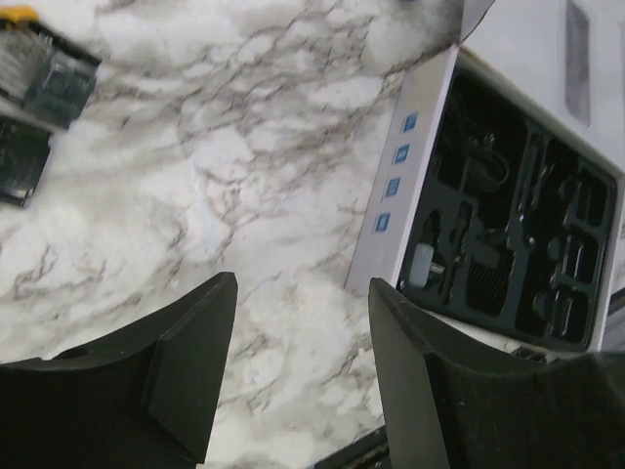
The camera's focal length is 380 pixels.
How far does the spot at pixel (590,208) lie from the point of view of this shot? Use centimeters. About 38.8 centimeters.
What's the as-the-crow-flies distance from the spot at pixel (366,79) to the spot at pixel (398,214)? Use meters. 0.131 meters or so.
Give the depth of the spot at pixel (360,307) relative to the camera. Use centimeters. Somewhere near 33.0 centimeters.
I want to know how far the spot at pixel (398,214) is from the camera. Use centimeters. 28.6 centimeters from the camera.
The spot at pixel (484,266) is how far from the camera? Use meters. 0.326 meters, roughly.
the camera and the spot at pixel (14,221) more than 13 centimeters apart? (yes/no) yes
